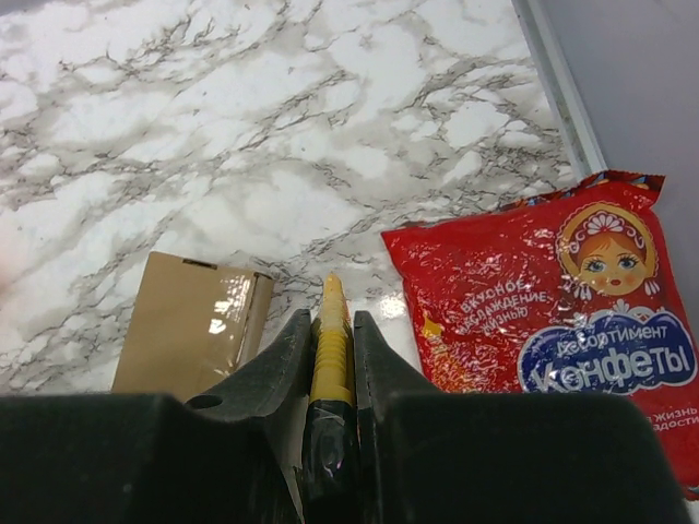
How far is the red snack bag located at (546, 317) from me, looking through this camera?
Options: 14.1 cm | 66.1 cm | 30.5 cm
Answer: 30.5 cm
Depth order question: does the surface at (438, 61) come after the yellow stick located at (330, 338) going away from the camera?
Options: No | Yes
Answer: Yes
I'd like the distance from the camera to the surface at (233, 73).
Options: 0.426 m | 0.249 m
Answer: 0.426 m
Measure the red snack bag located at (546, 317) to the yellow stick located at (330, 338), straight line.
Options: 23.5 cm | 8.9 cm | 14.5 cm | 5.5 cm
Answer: 23.5 cm
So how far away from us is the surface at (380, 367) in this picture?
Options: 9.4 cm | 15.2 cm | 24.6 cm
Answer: 9.4 cm
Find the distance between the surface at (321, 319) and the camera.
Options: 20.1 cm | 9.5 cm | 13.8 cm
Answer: 13.8 cm
